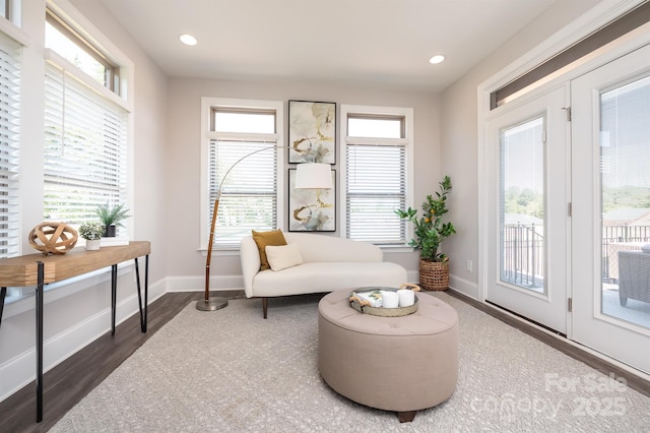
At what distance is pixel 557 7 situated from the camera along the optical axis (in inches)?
89.3

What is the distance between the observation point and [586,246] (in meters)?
2.07

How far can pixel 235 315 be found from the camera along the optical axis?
2717mm

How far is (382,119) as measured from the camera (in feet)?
13.2

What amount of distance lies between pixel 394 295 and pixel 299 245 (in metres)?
1.89

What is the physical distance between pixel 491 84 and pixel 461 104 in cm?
53

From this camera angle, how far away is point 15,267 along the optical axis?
4.16 feet

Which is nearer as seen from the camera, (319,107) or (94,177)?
(94,177)

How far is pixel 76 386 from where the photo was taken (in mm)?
1599

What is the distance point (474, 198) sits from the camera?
3283mm

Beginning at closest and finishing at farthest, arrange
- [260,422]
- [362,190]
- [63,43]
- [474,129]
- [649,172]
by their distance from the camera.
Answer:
[260,422] < [649,172] < [63,43] < [474,129] < [362,190]

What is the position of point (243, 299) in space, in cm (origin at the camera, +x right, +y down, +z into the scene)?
(-94, 96, 322)

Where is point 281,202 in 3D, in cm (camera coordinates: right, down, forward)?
(-57, -18, 370)

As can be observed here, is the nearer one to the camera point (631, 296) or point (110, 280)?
point (631, 296)

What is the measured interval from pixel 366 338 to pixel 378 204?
2.77m

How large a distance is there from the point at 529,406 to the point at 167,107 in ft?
14.4

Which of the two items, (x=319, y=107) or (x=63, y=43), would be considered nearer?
(x=63, y=43)

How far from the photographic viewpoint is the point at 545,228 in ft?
7.97

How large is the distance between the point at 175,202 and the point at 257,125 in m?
1.47

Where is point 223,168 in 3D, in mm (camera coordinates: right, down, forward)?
(-1327, -633, 3658)

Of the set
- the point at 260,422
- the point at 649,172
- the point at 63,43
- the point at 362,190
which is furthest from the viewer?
the point at 362,190

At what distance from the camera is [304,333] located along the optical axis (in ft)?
7.52

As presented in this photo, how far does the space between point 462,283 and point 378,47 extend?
2911mm
